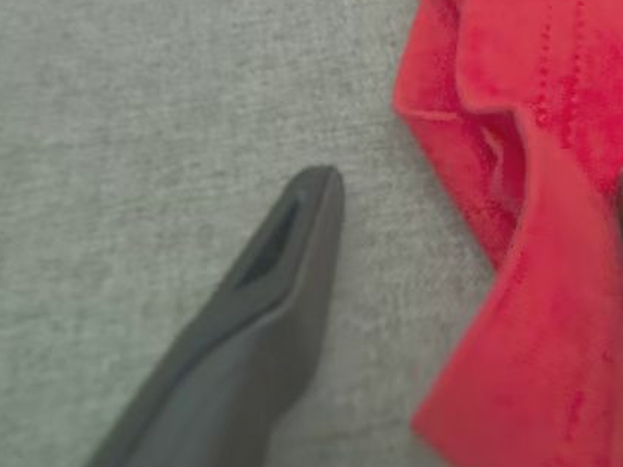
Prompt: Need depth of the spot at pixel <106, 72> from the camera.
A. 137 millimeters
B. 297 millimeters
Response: A.

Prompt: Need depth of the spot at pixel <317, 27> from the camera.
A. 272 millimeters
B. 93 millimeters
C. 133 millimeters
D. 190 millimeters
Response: C.

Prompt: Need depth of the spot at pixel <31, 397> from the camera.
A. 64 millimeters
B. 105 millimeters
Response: B.

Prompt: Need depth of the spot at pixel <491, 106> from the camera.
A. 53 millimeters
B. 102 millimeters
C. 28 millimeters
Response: B.

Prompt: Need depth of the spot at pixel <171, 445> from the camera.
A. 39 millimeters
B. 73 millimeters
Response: B.

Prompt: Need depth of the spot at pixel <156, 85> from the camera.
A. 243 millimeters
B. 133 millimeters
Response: B.

